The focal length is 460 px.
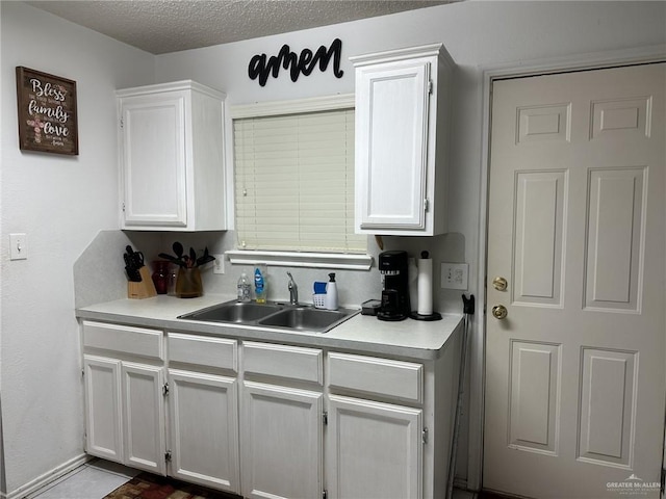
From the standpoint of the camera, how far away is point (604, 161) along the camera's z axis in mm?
2059

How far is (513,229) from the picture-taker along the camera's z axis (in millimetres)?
2246

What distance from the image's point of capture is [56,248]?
2.44 metres

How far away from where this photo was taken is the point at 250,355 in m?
2.13

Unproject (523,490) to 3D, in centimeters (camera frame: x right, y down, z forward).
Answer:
(95, 120, 229)

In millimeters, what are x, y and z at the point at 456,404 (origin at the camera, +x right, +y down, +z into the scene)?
(617, 779, 2289)

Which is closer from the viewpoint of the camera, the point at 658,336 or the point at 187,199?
the point at 658,336

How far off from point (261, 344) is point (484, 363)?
1.13 metres

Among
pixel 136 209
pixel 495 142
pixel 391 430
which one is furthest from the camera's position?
pixel 136 209

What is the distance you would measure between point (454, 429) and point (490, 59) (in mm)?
1826

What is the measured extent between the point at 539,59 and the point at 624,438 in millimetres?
1789

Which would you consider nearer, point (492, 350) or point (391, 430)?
point (391, 430)

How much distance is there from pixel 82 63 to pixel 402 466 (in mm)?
2644

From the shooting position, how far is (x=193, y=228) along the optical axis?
2.64 metres

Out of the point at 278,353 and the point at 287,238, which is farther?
the point at 287,238

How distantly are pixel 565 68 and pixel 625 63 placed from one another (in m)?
0.24

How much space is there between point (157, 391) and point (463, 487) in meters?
1.65

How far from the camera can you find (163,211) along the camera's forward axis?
2674 millimetres

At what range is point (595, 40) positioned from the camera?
204cm

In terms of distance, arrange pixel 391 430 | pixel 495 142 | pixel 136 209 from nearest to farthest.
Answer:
pixel 391 430, pixel 495 142, pixel 136 209

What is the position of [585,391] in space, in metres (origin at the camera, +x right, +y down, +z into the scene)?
(1.19, 0.67, 2.15)

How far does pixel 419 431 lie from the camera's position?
183 cm

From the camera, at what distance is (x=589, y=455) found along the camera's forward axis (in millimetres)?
2160
